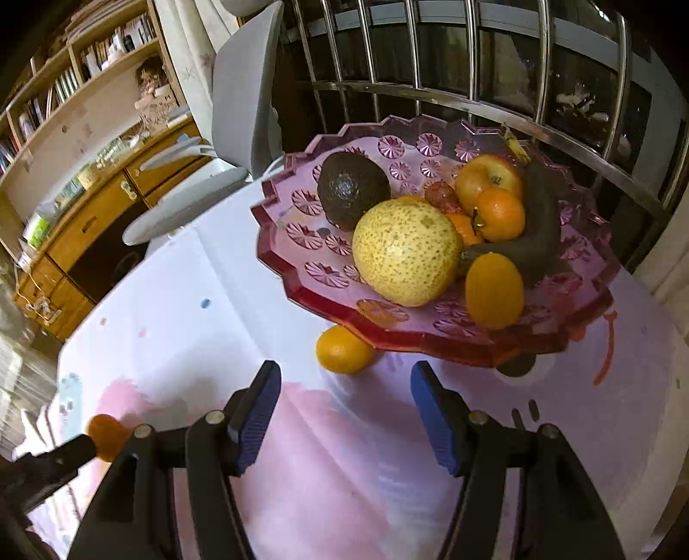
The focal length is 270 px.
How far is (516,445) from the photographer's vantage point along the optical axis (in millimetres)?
62

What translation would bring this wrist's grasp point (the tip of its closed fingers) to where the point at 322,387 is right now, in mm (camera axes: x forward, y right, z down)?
(35, -16, 22)

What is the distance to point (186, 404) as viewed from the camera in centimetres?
16.8

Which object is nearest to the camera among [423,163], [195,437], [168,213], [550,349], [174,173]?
[195,437]

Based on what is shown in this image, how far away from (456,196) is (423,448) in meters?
0.191

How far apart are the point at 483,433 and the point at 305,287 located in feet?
0.313

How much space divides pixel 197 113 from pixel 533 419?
3.385 feet

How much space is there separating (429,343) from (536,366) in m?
0.112

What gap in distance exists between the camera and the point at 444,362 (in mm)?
160

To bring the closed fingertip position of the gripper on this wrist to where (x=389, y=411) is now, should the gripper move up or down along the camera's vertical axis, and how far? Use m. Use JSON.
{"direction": "down", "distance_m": 0.033}

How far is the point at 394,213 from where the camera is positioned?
132mm

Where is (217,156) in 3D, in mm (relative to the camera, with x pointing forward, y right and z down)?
(680, -408, -446)

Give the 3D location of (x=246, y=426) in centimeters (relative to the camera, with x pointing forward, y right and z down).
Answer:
(7.3, -3.2, 4.1)

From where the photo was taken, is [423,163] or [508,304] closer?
[508,304]

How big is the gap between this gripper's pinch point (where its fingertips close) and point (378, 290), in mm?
47

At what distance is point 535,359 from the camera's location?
5.74 inches

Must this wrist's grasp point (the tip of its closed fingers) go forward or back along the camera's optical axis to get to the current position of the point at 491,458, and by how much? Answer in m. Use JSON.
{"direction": "back", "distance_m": 0.074}

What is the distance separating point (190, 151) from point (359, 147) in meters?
0.755

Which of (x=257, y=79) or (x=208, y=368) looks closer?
(x=208, y=368)

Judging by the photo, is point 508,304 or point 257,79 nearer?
point 508,304

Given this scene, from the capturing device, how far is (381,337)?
10.2 cm

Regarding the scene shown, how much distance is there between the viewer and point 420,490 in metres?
0.118

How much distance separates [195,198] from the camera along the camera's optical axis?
329 mm

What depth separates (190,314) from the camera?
0.218 metres

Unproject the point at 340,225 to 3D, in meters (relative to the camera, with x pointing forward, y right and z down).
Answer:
(0.196, -0.004, -0.054)

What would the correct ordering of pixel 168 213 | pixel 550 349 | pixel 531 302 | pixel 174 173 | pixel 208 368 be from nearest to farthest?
1. pixel 550 349
2. pixel 531 302
3. pixel 208 368
4. pixel 168 213
5. pixel 174 173

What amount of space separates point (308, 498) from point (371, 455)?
0.048 metres
